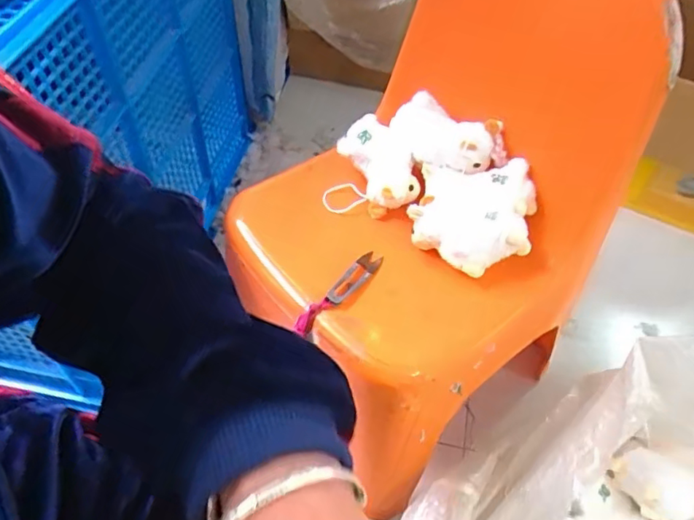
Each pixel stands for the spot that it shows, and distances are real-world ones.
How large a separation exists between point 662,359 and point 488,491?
0.24 meters

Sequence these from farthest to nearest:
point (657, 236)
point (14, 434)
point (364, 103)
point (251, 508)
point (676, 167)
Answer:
point (364, 103) > point (657, 236) > point (676, 167) > point (14, 434) > point (251, 508)

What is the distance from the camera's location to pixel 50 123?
29.3 cm

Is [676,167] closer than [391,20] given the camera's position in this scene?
Yes

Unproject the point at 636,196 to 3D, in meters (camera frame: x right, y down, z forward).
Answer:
(0.545, -0.120, 1.063)

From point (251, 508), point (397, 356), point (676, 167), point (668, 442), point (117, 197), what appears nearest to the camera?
point (251, 508)

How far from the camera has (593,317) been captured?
1262mm

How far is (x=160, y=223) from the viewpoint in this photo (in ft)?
0.99

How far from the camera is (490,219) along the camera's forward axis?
598mm

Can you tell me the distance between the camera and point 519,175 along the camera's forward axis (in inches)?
23.94

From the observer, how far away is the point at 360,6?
3.595 feet

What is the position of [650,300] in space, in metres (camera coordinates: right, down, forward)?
(0.640, 0.085, 1.188)

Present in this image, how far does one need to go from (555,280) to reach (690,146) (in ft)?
1.74

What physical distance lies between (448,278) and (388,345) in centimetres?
11.9

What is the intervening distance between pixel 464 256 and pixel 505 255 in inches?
1.84

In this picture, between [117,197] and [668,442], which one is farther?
[668,442]

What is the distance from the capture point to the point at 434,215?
62.5cm

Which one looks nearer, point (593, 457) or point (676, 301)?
point (593, 457)

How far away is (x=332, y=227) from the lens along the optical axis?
0.68 meters

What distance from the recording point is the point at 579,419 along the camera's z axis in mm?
624

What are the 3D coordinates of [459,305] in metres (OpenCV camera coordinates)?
(0.117, 0.047, 0.586)

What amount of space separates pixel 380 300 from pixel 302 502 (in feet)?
1.36

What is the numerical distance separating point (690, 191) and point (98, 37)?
988 millimetres
